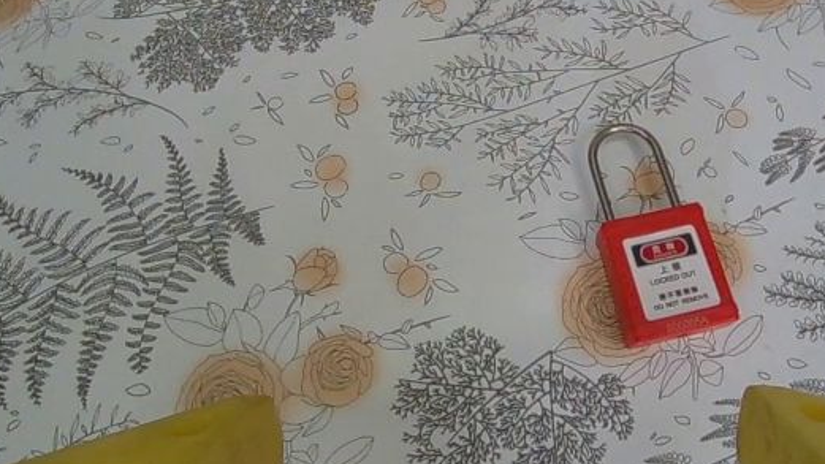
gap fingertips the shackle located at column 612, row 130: 17.3 cm.
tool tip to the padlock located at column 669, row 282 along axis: 11.3 cm.
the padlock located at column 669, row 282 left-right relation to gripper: Right.
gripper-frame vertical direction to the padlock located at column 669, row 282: Down.
